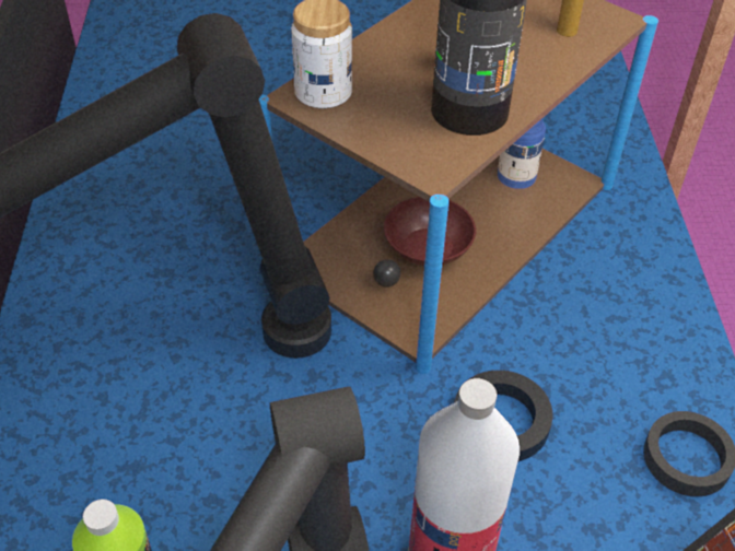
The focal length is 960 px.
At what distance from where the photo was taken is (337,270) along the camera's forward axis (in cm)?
128.4

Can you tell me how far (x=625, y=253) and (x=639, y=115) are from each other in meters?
0.318

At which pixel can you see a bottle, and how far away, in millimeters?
(464, 475), 808 millimeters

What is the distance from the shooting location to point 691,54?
9.089 ft

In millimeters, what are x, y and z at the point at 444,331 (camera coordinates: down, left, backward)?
(72, -98, -1216)

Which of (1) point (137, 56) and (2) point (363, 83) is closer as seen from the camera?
(2) point (363, 83)

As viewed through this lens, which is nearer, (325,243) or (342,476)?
(342,476)

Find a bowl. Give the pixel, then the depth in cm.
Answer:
(412,231), 133.0 cm

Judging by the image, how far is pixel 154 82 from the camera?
34.47 inches

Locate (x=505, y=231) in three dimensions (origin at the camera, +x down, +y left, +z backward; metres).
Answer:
(-0.062, -0.194, -1.340)

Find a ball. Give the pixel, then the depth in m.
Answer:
(386, 273), 1.239 m

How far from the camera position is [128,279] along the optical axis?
128.1cm

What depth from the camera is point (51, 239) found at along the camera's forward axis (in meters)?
1.328

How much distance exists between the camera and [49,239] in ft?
4.357

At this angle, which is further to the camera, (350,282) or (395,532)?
(350,282)

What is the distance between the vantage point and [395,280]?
1.245 metres

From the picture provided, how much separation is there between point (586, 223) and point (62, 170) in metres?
0.765

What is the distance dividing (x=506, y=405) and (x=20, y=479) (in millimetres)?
567

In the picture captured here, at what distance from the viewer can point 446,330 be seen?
1.217 meters

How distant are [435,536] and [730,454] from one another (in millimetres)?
400
